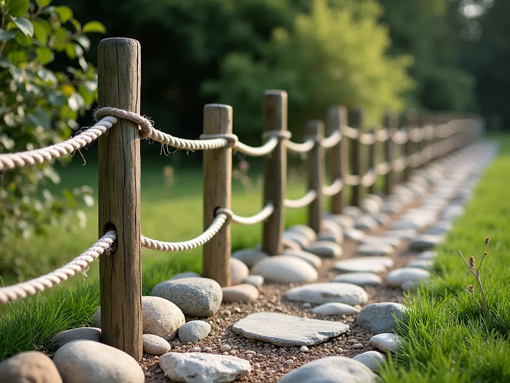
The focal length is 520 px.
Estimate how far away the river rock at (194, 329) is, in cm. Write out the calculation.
Edges: (177, 331), (210, 331)
True size ≈ 15.7 cm
Size in the image = 210 - 177 = 33 px
Distance = focal length * true size / size in the image = 520 * 15.7 / 33 = 247.4 cm
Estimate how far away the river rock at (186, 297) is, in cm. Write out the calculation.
Edges: (150, 294), (222, 294)
True size ≈ 37.5 cm
Size in the image = 222 - 150 = 72 px
Distance = focal length * true size / size in the image = 520 * 37.5 / 72 = 270.8 cm
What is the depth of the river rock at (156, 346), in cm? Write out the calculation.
Edges: (142, 345), (170, 345)
True size ≈ 12.4 cm
Size in the image = 170 - 142 = 28 px
Distance = focal length * true size / size in the image = 520 * 12.4 / 28 = 230.3 cm
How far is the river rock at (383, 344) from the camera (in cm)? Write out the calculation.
Edges: (369, 342), (401, 342)
True size ≈ 14.3 cm
Size in the image = 401 - 369 = 32 px
Distance = focal length * true size / size in the image = 520 * 14.3 / 32 = 232.4 cm
